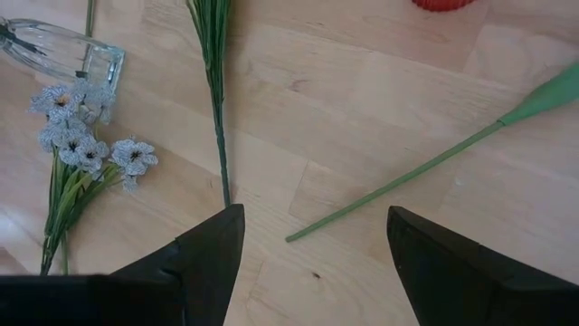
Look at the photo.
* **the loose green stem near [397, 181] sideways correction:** right 2.6 in
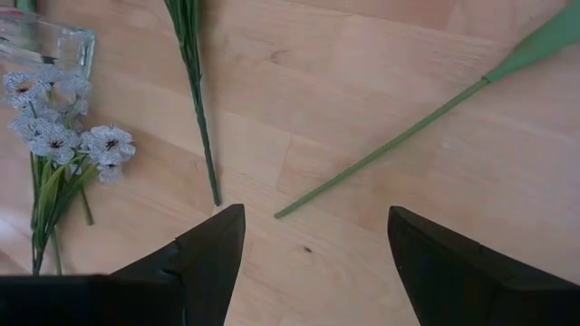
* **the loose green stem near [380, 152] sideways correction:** right 2.0 in
